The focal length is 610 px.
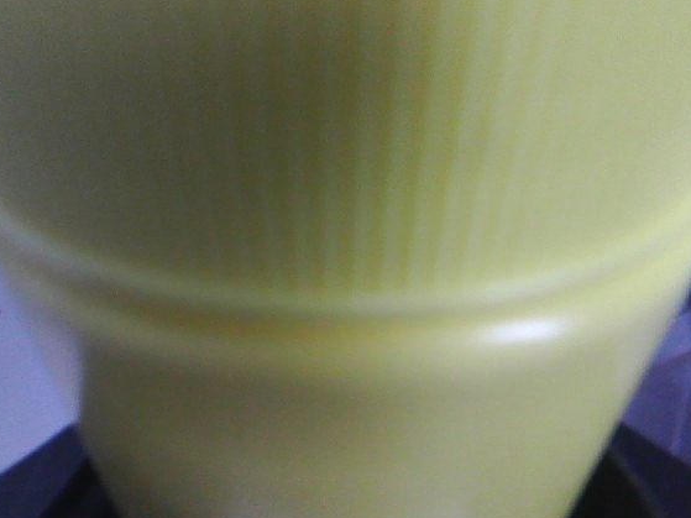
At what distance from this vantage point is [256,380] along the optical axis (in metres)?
0.05

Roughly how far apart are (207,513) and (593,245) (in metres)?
0.06

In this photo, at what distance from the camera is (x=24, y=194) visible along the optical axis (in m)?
0.06

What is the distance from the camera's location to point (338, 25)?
0.04m

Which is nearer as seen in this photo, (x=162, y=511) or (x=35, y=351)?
(x=162, y=511)

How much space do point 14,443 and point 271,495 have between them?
233 millimetres

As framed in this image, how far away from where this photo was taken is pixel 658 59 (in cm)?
6.5

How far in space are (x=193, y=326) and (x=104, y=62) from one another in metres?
0.02

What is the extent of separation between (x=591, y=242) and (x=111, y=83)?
58 mm

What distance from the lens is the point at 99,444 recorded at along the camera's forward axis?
5.1 centimetres

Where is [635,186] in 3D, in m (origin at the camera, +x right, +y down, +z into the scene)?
(0.036, -0.009, 0.077)

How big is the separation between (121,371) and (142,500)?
2.7 centimetres

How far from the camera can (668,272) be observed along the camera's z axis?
0.324 feet

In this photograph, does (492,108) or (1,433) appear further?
(1,433)

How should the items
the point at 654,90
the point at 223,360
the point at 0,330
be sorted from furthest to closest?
1. the point at 0,330
2. the point at 654,90
3. the point at 223,360

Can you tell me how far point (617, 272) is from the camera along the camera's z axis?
85 millimetres

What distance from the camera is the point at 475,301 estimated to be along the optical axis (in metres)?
0.06

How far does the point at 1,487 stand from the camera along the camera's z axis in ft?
0.16

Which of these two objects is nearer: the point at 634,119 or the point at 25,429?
the point at 634,119

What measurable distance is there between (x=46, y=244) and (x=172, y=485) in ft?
0.09

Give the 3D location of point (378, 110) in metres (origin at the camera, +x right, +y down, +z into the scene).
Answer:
(0.002, -0.011, 0.045)

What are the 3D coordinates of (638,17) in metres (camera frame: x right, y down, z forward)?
(0.028, -0.023, 0.060)

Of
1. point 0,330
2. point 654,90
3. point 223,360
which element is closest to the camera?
point 223,360
